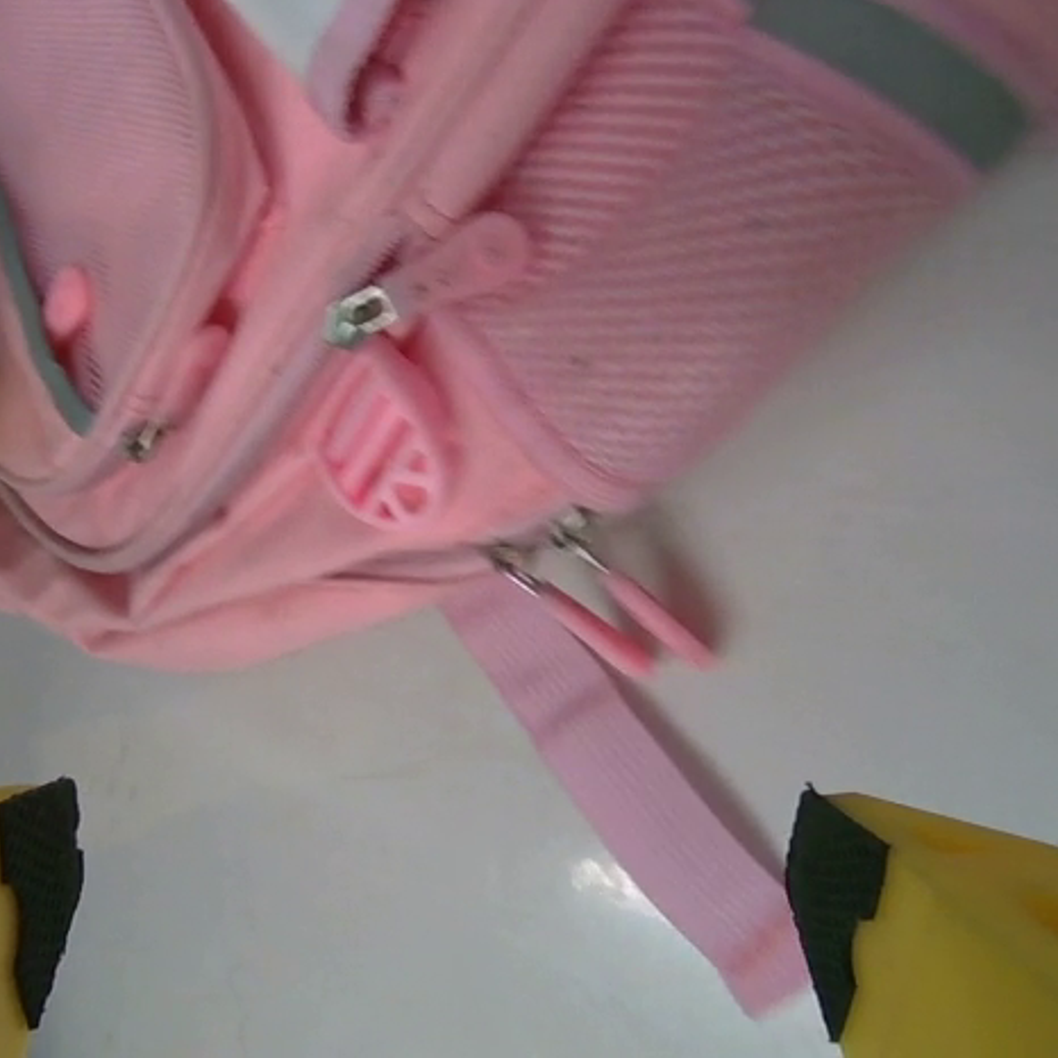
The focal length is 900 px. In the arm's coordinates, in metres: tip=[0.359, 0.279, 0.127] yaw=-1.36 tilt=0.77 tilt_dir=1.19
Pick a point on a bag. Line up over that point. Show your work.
Bag: pixel (359, 275)
Where the gripper would land: (778, 652)
Offset right in the picture ≈ -0.063 m
Offset up in the picture ≈ 0.074 m
Picture right, in the arm's axes = (cos(yaw), sin(yaw)) = (cos(-1.36), sin(-1.36)) = (0.209, -0.978)
Picture up, in the arm's axes = (-sin(yaw), cos(yaw)) = (0.978, 0.209)
Move = offset right · picture right + offset up · picture up = -0.063 · (0.209, -0.978) + 0.074 · (0.978, 0.209) = (0.059, 0.077) m
New position = tip + move = (0.359, 0.279) + (0.059, 0.077) = (0.418, 0.356) m
Distance to move = √(0.059² + 0.077²) = 0.097 m
Lined up before moving (within 0.02 m)? 0.097 ≥ 0.02, so no
